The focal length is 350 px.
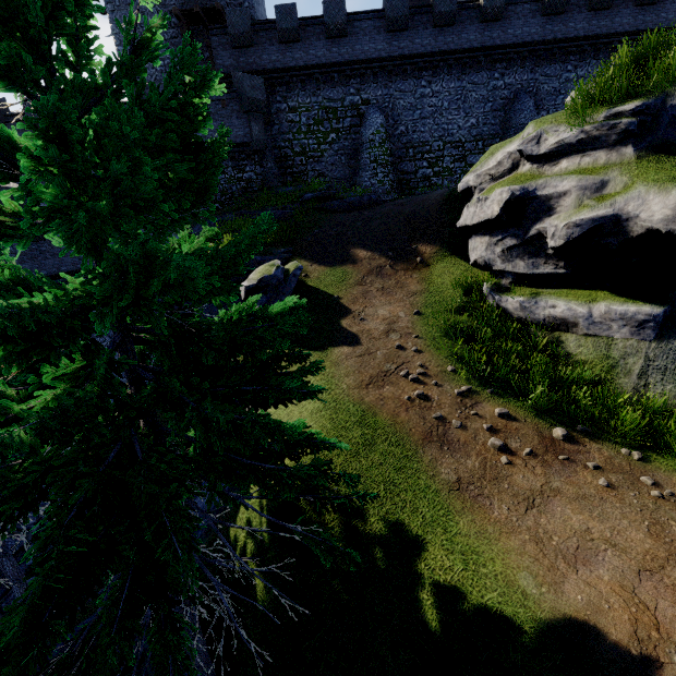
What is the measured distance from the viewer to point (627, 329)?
9.04m

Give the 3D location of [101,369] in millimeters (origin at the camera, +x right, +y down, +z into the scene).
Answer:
(-2615, 344, 3844)

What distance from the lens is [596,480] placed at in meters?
7.05

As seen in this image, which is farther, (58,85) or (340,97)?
(340,97)

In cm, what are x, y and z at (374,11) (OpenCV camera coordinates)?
(230, -2056, 2180)

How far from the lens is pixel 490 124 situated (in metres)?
24.6

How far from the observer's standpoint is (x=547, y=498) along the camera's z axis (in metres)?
6.75

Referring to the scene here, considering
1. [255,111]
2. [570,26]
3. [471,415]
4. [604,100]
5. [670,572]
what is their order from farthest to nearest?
1. [570,26]
2. [255,111]
3. [604,100]
4. [471,415]
5. [670,572]

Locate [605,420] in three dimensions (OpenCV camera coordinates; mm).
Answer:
(6449, 1982, 8486)

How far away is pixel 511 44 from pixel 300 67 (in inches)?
546

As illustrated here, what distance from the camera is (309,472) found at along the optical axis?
4878 millimetres

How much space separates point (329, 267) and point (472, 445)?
33.2 ft

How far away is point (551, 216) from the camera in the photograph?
378 inches

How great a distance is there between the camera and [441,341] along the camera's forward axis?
34.8ft

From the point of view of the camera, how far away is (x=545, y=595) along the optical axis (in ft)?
17.2

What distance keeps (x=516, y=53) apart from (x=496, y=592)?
100 ft

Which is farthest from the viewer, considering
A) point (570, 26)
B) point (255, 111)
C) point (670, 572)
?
point (570, 26)

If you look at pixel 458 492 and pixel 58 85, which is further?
pixel 458 492

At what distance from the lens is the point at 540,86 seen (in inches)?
945

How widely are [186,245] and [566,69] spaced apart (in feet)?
101

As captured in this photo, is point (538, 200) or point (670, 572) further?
point (538, 200)

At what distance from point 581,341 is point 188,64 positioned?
10.8 metres

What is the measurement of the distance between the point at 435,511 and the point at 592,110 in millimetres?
10341
